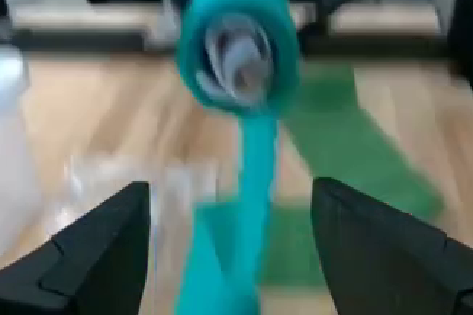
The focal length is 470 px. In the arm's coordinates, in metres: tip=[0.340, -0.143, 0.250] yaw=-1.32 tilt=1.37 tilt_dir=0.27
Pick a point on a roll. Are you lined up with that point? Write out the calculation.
Roll: at (234, 19)
Going straight down, the gripper lands: below the picture
Gap right in the picture ≈ 0.005 m
Gap up in the picture ≈ 0.023 m
Picture right, in the arm's axes = (cos(yaw), sin(yaw)) = (cos(-1.32), sin(-1.32)) = (0.248, -0.969)
Picture up, in the arm's axes = (-sin(yaw), cos(yaw)) = (0.969, 0.248)
Move = gap right * picture right + gap up * picture up = 0.005 * (0.248, -0.969) + 0.023 * (0.969, 0.248) = (0.024, 0.001) m
Goal = tip + move = (0.340, -0.143) + (0.024, 0.001) = (0.364, -0.142) m
Distance to move = sqrt(0.024^2 + 0.001^2) = 0.024 m
Lined up (within 0.02 m)? 0.024 >= 0.02, so no
